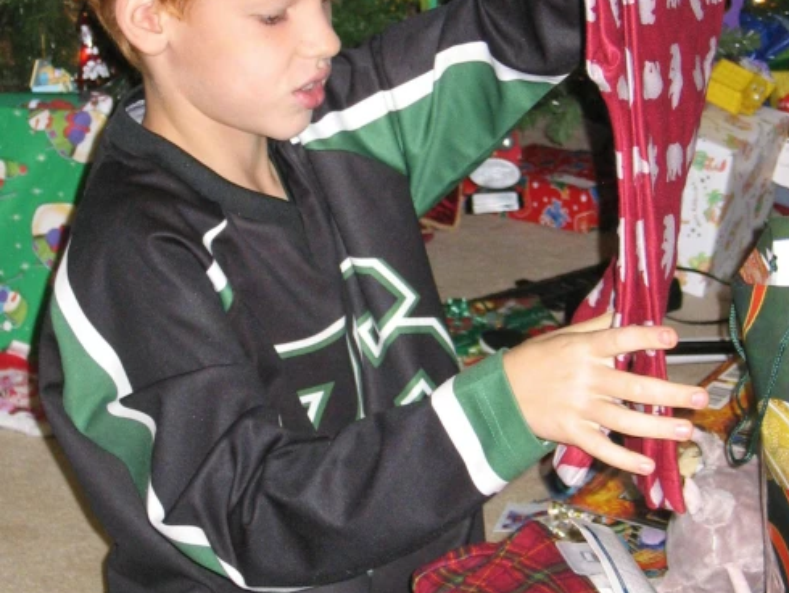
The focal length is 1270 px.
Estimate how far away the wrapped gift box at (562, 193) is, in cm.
230.9
